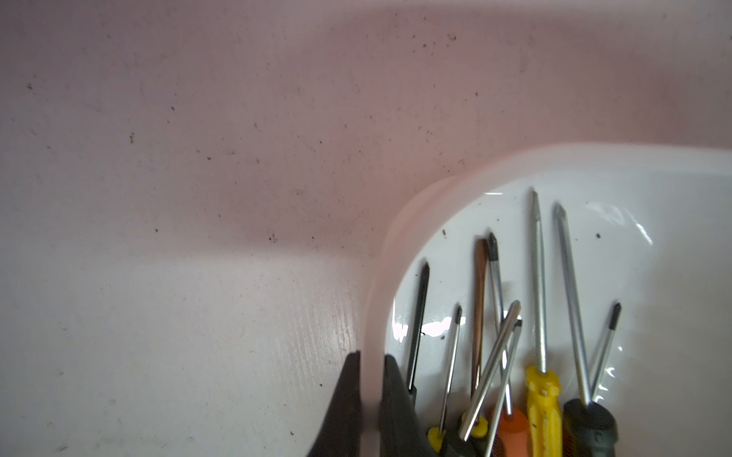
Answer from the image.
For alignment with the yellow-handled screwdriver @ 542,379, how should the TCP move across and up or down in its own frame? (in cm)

Move 9.5 cm right and 4.4 cm down.

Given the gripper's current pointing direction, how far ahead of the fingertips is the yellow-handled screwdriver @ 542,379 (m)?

The yellow-handled screwdriver @ 542,379: 0.025 m.

